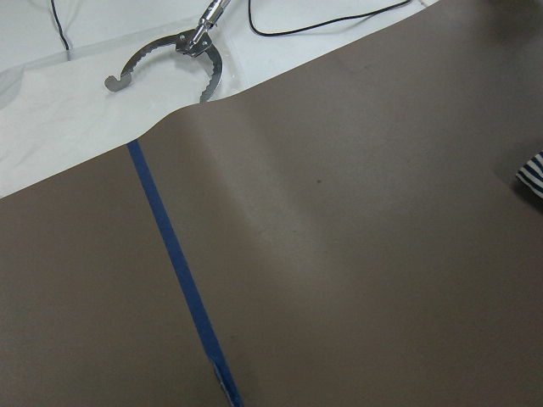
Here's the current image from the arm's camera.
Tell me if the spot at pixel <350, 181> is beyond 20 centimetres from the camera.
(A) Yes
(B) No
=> (A) Yes
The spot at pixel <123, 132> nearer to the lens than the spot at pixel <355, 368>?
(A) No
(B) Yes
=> (A) No
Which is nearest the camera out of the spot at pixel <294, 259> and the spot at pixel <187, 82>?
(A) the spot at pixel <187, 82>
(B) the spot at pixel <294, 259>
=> (B) the spot at pixel <294, 259>
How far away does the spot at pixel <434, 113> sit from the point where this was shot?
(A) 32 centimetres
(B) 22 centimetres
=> (A) 32 centimetres
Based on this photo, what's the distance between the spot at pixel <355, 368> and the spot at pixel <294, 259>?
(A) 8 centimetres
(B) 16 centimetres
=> (A) 8 centimetres
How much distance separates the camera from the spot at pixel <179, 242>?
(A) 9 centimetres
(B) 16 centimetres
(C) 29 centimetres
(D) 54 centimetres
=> (C) 29 centimetres
